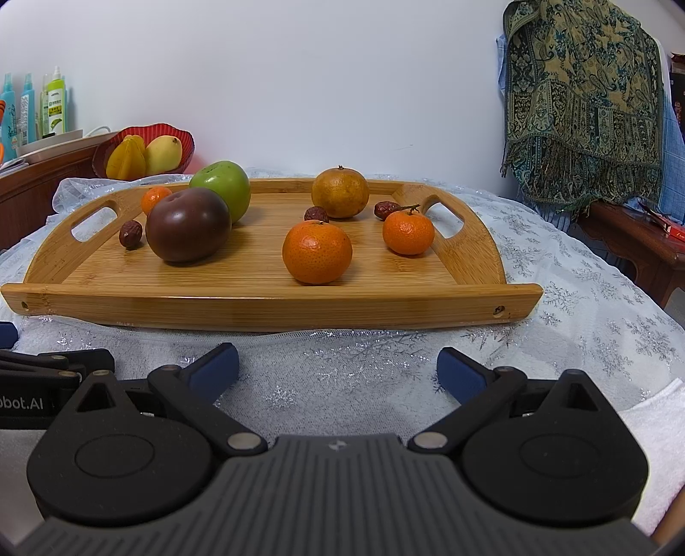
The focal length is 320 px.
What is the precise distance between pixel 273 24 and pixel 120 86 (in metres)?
0.41

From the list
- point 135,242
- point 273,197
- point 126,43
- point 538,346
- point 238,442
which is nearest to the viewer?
point 238,442

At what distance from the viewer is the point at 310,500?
0.04 meters

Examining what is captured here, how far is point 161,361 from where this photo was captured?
148mm

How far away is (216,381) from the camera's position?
10.6 centimetres

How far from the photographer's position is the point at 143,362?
0.14 meters

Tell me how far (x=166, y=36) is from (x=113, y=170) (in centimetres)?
38.5

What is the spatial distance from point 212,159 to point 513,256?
0.67 meters

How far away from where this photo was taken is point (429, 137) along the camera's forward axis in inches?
26.45

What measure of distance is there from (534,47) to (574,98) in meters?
0.15

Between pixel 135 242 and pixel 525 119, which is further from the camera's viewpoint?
pixel 525 119

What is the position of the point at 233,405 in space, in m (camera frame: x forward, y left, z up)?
(0.131, 0.048, -0.060)

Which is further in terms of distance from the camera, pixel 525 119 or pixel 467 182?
pixel 467 182

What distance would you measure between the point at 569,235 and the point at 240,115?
795 mm

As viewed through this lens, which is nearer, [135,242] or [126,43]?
[135,242]

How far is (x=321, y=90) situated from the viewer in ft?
2.02

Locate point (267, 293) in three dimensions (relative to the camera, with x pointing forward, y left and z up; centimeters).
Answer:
(15.8, 3.6, -1.0)

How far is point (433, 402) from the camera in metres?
0.14

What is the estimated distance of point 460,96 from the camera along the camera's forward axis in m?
0.62

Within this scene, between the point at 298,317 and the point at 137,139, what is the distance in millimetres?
492

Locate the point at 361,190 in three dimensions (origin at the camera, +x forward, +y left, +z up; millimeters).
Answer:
(284, -20, 76)

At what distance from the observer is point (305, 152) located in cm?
68.4

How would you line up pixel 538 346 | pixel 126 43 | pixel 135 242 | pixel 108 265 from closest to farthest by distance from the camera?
pixel 538 346, pixel 108 265, pixel 135 242, pixel 126 43
